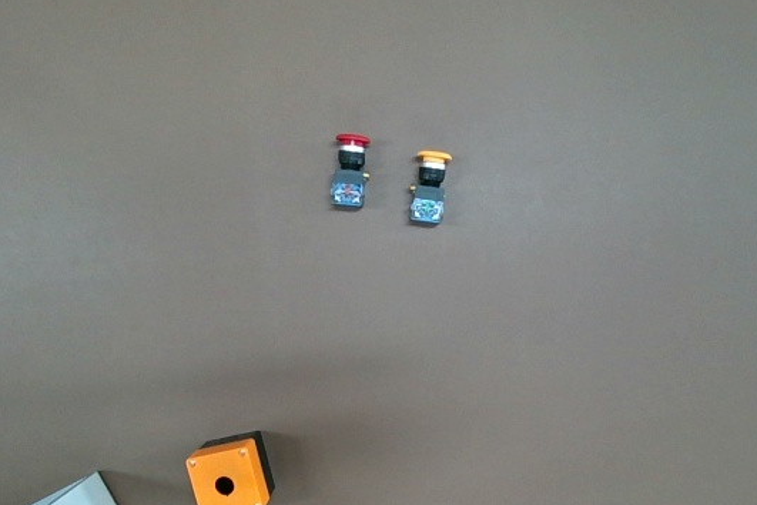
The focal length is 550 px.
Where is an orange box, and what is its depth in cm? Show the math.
Position in the image: (230, 471)
Endpoints: (193, 487), (270, 468)
Size in the image = sqrt((270 - 193)**2 + (487 - 468)**2) = 79 px
Actual size ~ 8.8 cm
Distance = focal length * actual size / size in the image = 550 * 8.8 / 79 = 61.3 cm
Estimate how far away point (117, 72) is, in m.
0.623
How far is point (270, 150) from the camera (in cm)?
63.1
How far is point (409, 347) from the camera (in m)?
0.655
